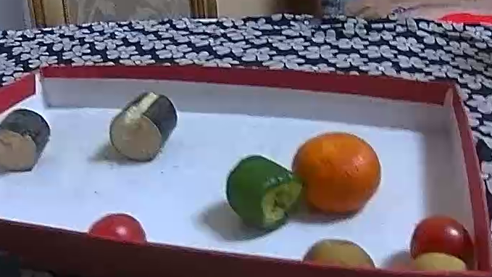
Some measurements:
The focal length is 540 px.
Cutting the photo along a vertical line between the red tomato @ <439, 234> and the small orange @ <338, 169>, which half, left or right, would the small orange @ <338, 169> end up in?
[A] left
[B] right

[A] left

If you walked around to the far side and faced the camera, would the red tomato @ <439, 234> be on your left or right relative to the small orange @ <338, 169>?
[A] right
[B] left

[B] left

